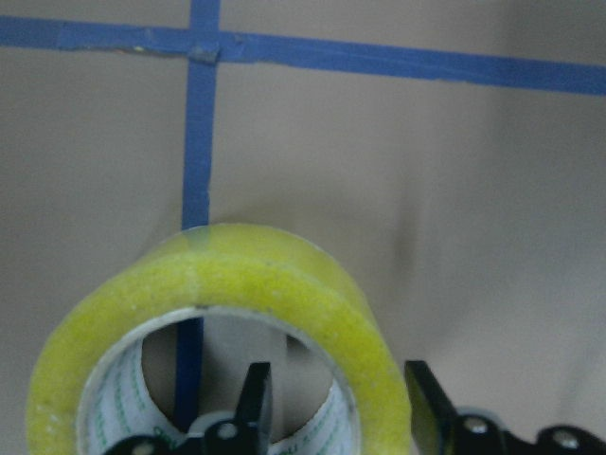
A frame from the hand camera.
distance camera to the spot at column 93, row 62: 156mm.
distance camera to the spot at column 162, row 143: 161mm.
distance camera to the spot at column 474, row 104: 160mm.
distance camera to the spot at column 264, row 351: 176mm.
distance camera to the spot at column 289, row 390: 179mm.
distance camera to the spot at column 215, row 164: 163mm.
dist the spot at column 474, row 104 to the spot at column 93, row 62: 138mm.
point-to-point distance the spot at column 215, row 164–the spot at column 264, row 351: 76mm.
